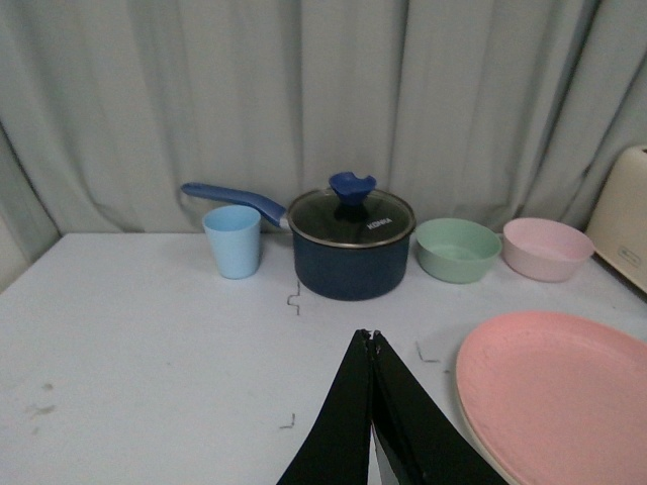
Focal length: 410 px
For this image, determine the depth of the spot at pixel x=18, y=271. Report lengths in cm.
58.0 cm.
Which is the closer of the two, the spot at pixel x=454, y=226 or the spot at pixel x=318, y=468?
The spot at pixel x=318, y=468.
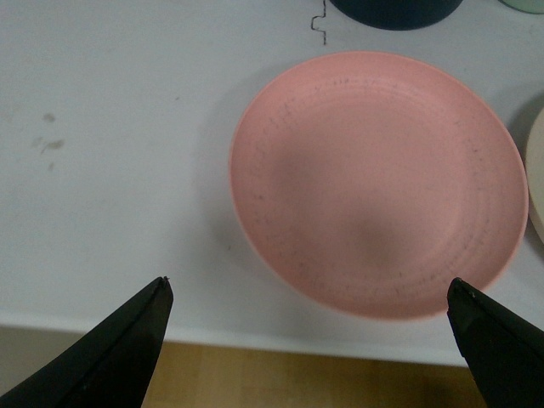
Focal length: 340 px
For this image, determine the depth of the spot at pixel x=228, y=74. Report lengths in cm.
32.5 cm.
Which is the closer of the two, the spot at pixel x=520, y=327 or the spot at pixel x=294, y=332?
The spot at pixel x=520, y=327.
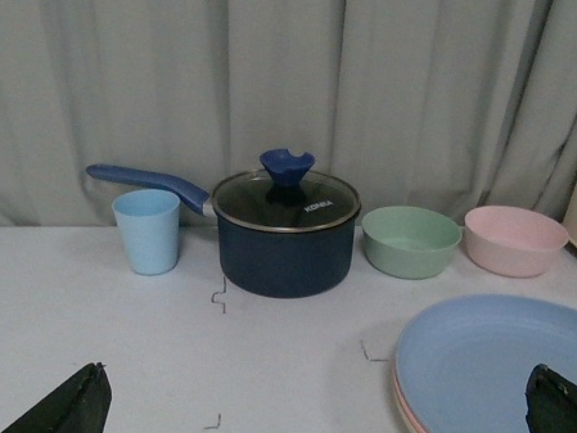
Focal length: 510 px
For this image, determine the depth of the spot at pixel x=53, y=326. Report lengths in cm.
50.8 cm.
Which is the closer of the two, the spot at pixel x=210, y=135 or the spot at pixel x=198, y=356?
The spot at pixel x=198, y=356.
